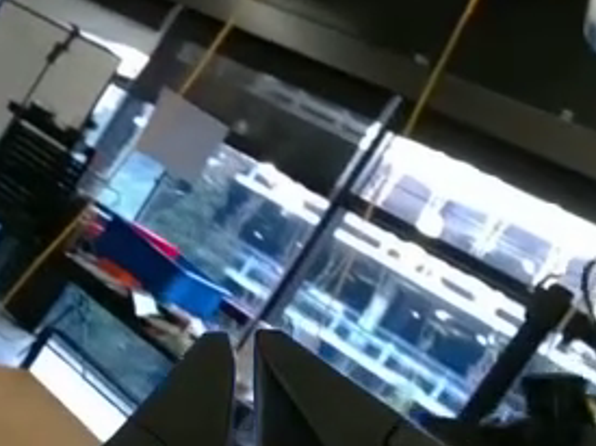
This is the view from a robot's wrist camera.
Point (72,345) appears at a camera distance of 3.9 metres.
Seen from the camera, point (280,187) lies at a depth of 3.9 metres.
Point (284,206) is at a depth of 3.8 metres.
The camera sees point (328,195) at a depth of 3.9 metres.
